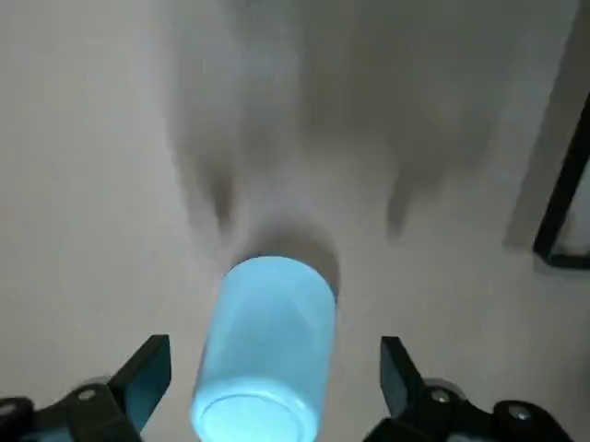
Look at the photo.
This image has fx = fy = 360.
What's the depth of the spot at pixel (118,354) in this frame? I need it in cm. 25.2 cm.
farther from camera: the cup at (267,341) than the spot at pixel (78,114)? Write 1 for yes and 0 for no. 0
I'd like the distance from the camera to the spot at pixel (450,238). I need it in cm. 20.0 cm.
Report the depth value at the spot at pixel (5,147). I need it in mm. 193 mm.
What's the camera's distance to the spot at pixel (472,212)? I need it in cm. 19.3 cm.
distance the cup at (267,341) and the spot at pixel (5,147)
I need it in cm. 17.7 cm.
